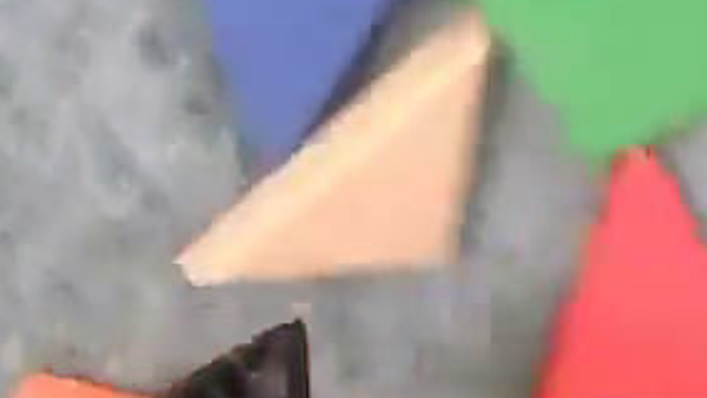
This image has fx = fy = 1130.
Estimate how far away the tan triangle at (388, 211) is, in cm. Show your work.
Actual span ≈ 2.5 cm
Endpoints: (317, 129), (435, 264)
Span in pixels = √((435 − 317)² + (264 − 129)²) = 179 px
Depth = focal length × actual span ÷ span in pixels = 1130 × 2.5 ÷ 179 = 15.8 cm
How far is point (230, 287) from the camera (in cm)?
16.9
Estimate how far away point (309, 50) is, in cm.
14.1
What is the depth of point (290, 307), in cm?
16.9
